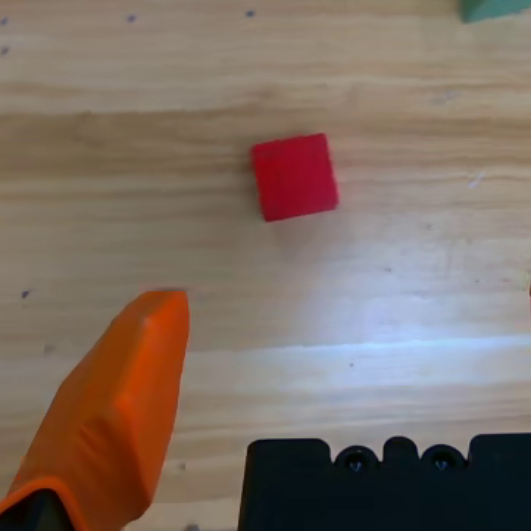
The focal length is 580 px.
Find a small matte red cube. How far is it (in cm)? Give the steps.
Location: (294, 180)
Edge pixels: (287, 139), (302, 214)
Apparent size = √((302 - 287)² + (214 - 139)²) = 76 px
True size ≈ 4.0 cm
Depth = focal length · true size / apparent size = 580 · 4.0 / 76 = 30.5 cm
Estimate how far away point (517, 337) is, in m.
0.357
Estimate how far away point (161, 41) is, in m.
0.326
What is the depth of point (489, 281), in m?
0.352
